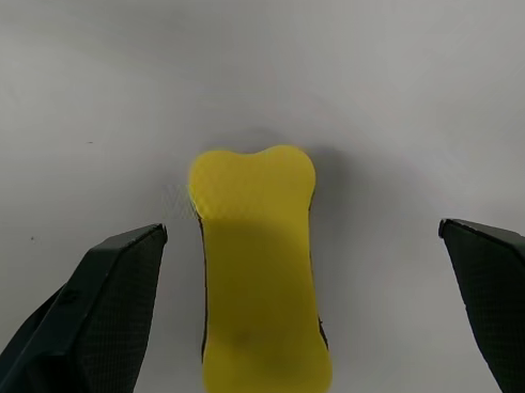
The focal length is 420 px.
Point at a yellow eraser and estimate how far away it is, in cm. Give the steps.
Pixel: (265, 341)
Edge pixels: (207, 280), (311, 271)
Span in the image = sqrt((311 - 207)^2 + (280 - 271)^2) = 104 px
Actual span ≈ 3.0 cm
Distance from the camera = focal length * actual span / span in the image = 420 * 3.0 / 104 = 12.1 cm
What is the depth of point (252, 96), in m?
0.144
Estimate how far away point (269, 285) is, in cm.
11.8
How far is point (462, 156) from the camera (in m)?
0.146
